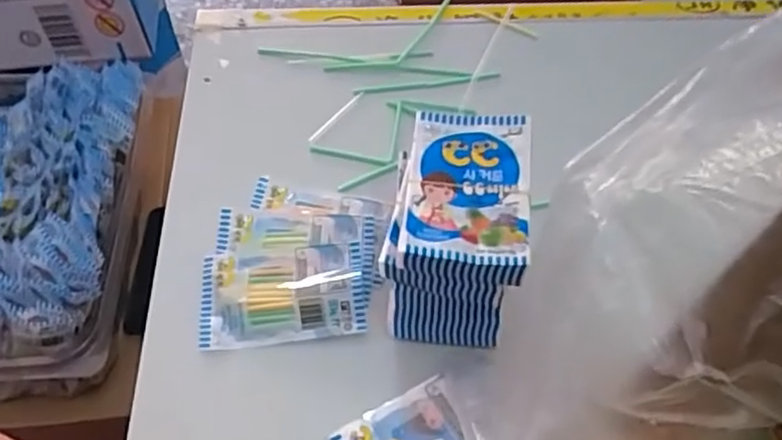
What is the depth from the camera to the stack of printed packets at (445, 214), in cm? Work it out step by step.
Edges: (460, 113), (449, 345)
Physical size parallel to the image plane ≈ 14.3 cm
Apparent size = √((460 − 449)² + (345 − 113)²) = 232 px
Focal length ≈ 680 px
Distance from the camera = focal length × physical size ÷ apparent size = 680 × 14.3 ÷ 232 = 41.9 cm
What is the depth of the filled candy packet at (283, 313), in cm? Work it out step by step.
Edges: (199, 312), (368, 296)
Physical size parallel to the image plane ≈ 10.9 cm
Apparent size = √((368 − 199)² + (312 − 296)²) = 170 px
Distance from the camera = focal length × physical size ÷ apparent size = 680 × 10.9 ÷ 170 = 43.6 cm
